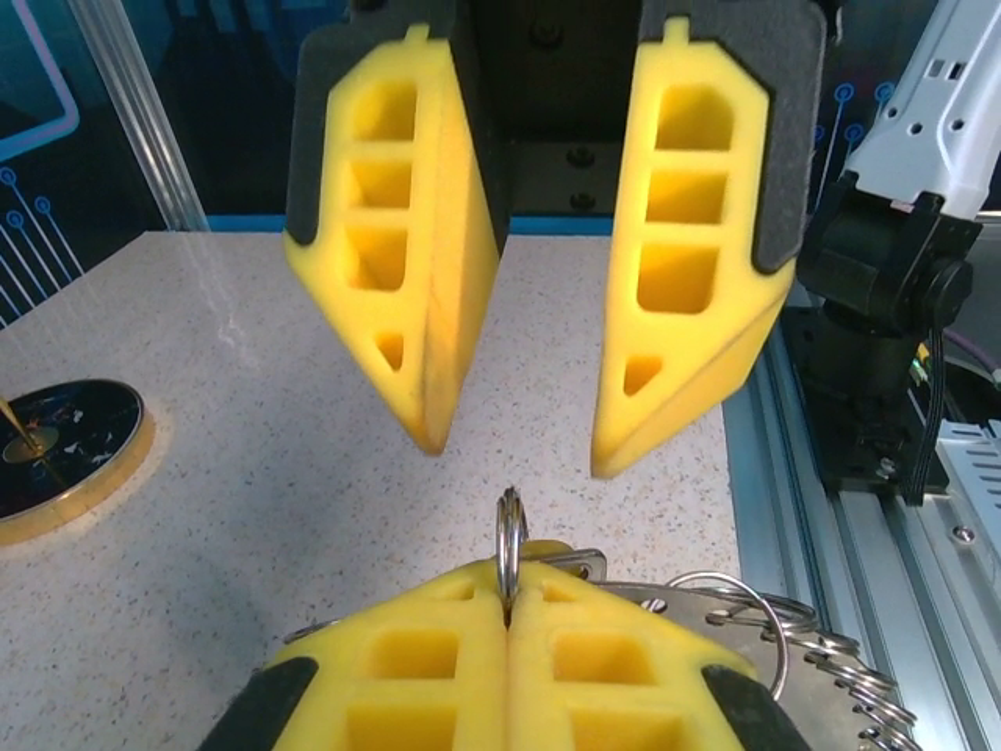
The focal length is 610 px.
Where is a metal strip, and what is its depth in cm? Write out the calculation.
Pixel: (127, 53)
Opposite edges: (120, 123), (162, 104)
Apparent size = sqrt((162 - 120)^2 + (123 - 104)^2) = 46 px
Actual size: about 5.4 cm
Depth = focal length * actual size / apparent size = 610 * 5.4 / 46 = 71.6 cm
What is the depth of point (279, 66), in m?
0.700
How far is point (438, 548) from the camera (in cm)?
36.4
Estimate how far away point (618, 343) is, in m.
0.086
